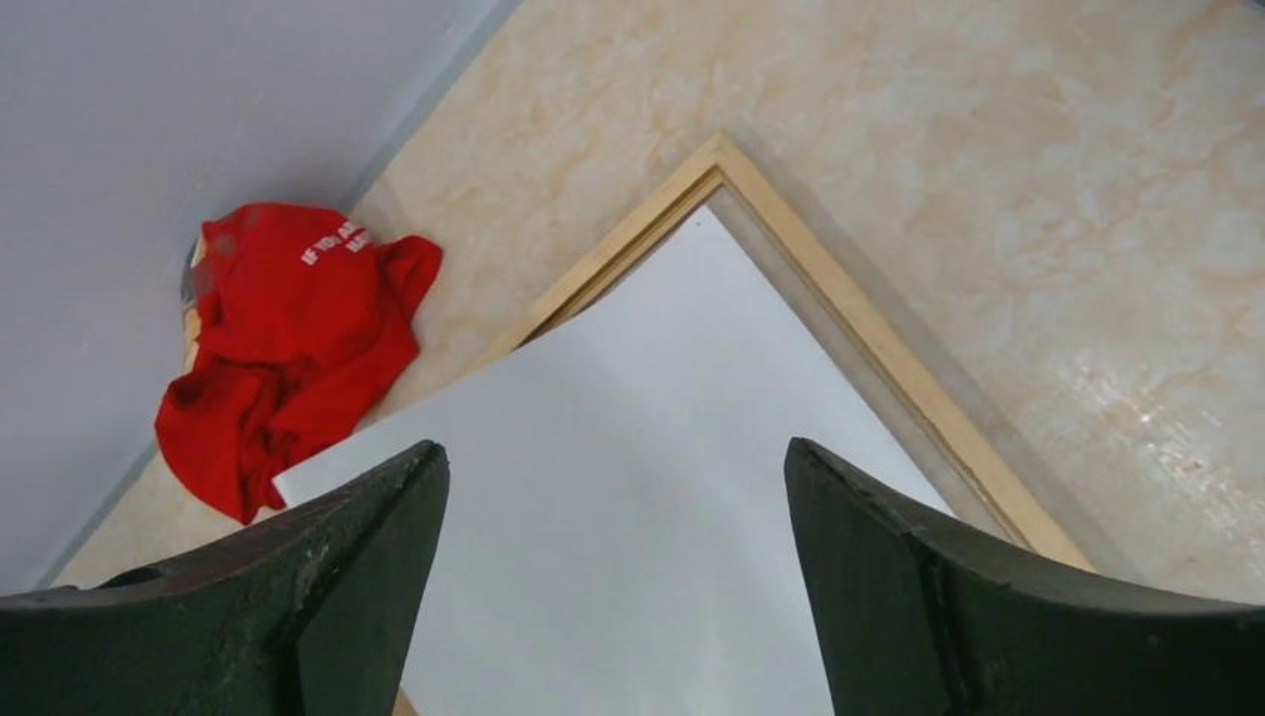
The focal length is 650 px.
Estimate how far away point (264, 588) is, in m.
0.074
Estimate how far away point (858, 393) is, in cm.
34.1
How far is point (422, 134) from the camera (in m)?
0.502
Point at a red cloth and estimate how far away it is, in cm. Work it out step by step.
Location: (314, 291)
Opposite edges: (199, 344), (386, 391)
Size in pixels = √((386 − 199)² + (391 − 344)²) = 193 px
Real size ≈ 13.8 cm
Distance = focal length × real size ÷ size in pixels = 650 × 13.8 ÷ 193 = 46.5 cm
